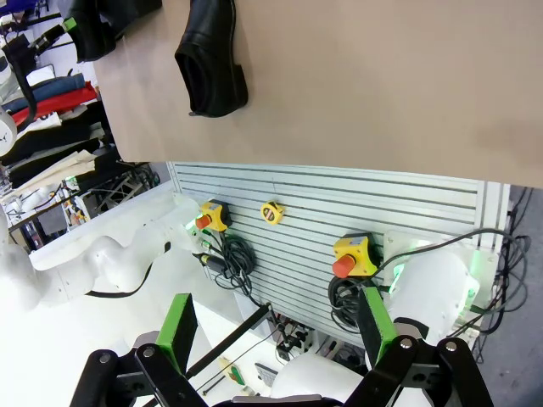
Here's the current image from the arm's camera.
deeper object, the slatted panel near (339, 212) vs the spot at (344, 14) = the slatted panel near (339, 212)
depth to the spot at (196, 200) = 106.7 cm
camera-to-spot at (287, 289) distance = 95.0 cm
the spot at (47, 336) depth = 132.1 cm
